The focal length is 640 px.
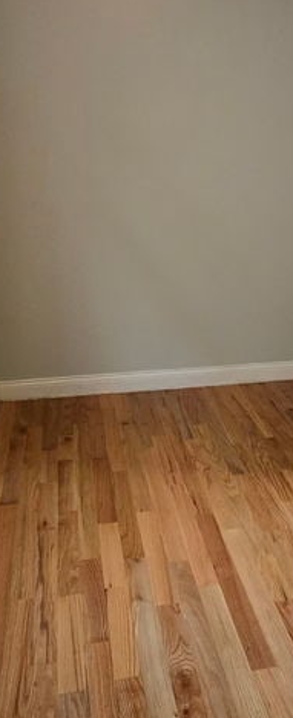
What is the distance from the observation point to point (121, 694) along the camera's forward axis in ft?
5.43

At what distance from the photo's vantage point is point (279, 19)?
118 inches

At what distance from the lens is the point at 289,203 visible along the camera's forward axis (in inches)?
130

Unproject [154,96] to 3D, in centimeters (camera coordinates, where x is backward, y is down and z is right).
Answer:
(-304, -126, 4)

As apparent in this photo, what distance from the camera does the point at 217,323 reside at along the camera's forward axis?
3.45m

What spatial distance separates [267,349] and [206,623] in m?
1.94

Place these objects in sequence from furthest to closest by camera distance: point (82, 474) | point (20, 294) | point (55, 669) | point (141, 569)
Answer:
point (20, 294) → point (82, 474) → point (141, 569) → point (55, 669)

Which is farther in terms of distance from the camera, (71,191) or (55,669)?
(71,191)

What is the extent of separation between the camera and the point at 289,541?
2.19 metres

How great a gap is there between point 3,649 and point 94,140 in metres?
2.22

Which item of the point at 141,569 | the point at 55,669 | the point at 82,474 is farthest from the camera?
the point at 82,474

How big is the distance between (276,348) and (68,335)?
115cm

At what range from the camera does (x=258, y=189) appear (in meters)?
3.25

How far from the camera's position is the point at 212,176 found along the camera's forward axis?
320 centimetres

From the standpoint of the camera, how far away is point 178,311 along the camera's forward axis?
3.39 m

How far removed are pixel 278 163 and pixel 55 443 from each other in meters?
1.77

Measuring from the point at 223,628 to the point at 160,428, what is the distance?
1320mm

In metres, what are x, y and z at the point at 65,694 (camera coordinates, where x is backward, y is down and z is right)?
(-1.67, 0.82, -0.19)

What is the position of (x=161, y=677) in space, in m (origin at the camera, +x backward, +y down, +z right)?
(-1.69, 0.81, 0.05)

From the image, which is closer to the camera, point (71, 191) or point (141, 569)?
point (141, 569)

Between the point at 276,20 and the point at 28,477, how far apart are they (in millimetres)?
2402

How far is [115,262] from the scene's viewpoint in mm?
3269

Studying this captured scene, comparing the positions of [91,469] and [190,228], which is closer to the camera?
[91,469]
